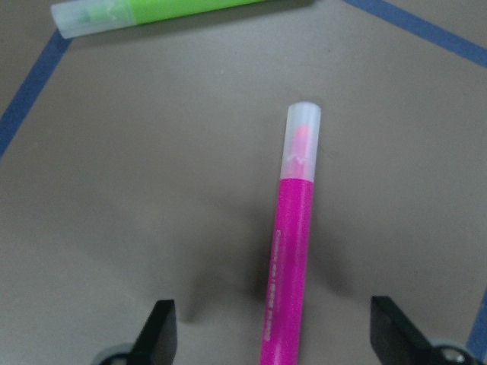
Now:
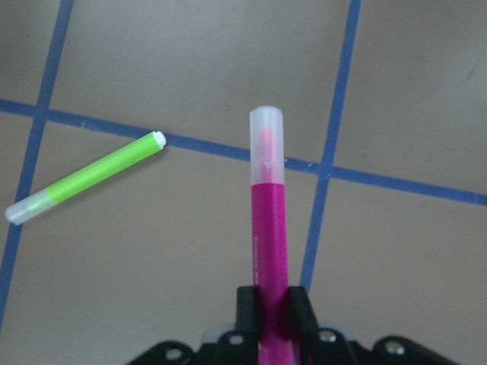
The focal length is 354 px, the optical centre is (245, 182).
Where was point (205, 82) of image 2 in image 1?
out of view
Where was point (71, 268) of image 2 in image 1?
[121, 130]
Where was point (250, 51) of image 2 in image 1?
out of view
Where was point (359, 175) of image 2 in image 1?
out of view
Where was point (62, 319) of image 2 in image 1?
[81, 206]
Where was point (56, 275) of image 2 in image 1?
[95, 134]
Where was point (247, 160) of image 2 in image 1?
[437, 44]
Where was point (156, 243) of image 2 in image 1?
[266, 129]
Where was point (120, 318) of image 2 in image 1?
[176, 232]
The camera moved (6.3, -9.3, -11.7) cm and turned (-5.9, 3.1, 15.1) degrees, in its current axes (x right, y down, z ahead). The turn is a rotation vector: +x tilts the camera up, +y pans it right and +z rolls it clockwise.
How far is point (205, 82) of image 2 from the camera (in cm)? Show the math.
Match in image 1: out of view, so can't triangulate
Depth ≈ 29.6 cm
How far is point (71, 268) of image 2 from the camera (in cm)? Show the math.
Match in image 1: (121, 130)
Lens distortion: small
With the camera's turn undone = (121, 130) rotated by (5.9, -3.1, -15.1) degrees = (82, 129)
Disparity in y = 129 - 268 = -139 px
Pixels from centre = 129 - 182 = -53 px
Depth = (focal length × move down - pixels from centre × move ahead) / disparity = (354 × (-9.3) - (-53) × (-11.7)) / (-139) = (-3292.2 - 620.1) / (-139) = -3912.3 / (-139) = 28.1 cm
